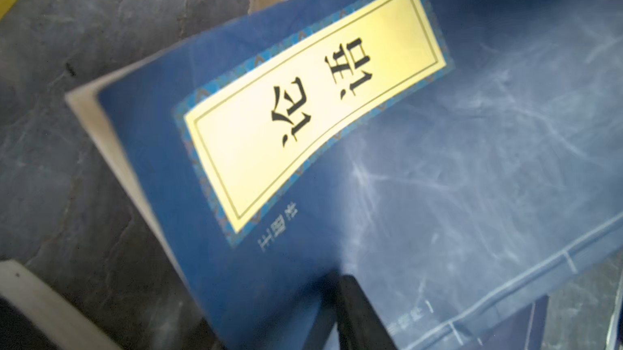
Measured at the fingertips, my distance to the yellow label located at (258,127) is 2 inches.
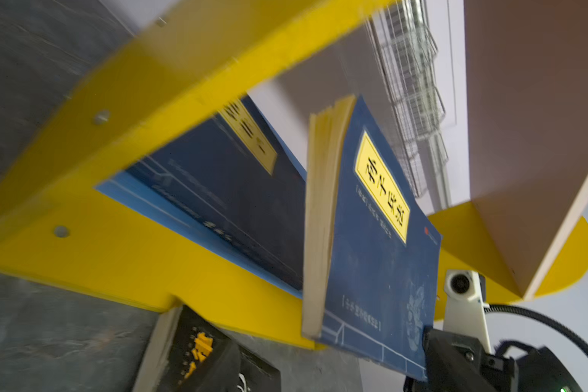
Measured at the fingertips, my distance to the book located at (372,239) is 3 inches.
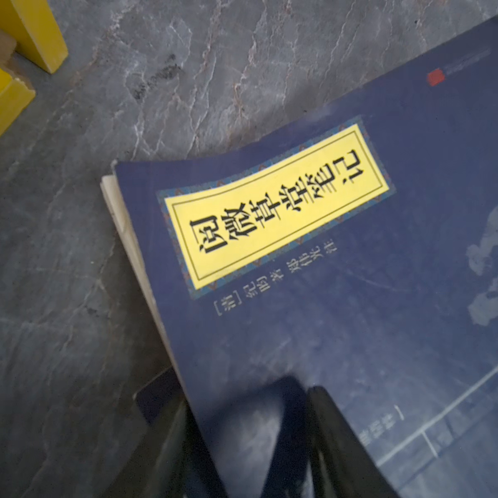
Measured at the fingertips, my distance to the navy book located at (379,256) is 3 inches.
